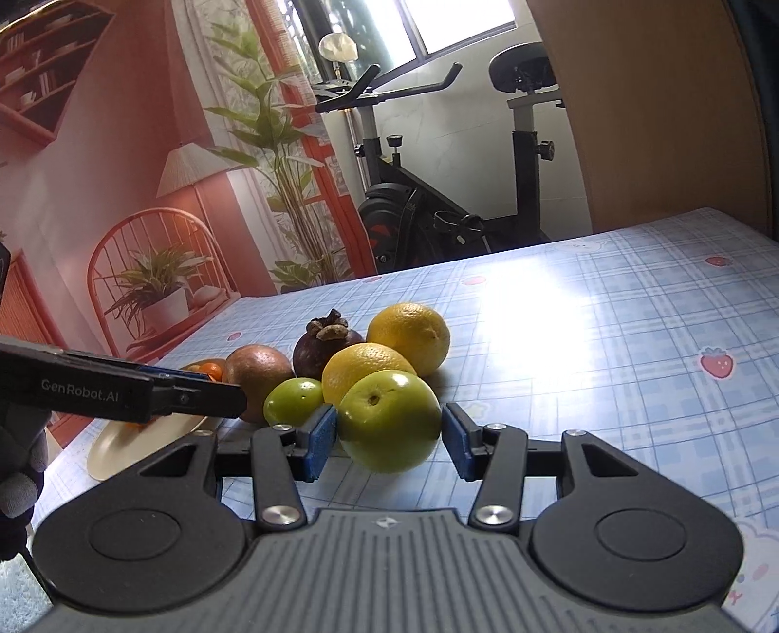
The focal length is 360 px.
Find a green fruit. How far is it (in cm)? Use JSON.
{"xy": [387, 421], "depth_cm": 12.8}
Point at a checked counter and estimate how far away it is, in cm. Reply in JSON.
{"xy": [609, 341], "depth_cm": 21.8}
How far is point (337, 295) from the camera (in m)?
0.514
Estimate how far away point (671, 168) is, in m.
0.362
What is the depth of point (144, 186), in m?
0.789
